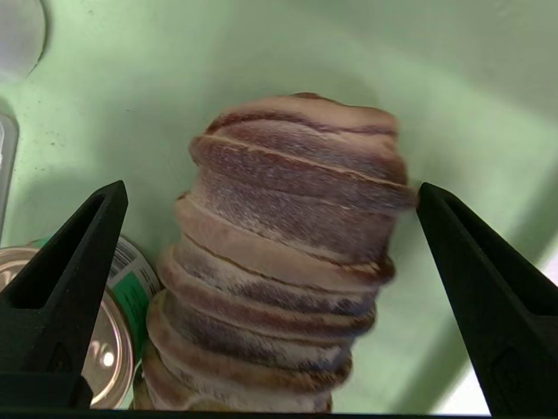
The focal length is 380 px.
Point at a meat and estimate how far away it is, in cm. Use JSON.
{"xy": [276, 268], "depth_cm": 9.8}
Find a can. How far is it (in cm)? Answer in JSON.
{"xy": [119, 333], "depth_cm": 12.1}
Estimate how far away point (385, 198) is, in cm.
9.8
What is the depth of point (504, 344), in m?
0.081
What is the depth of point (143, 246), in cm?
15.0
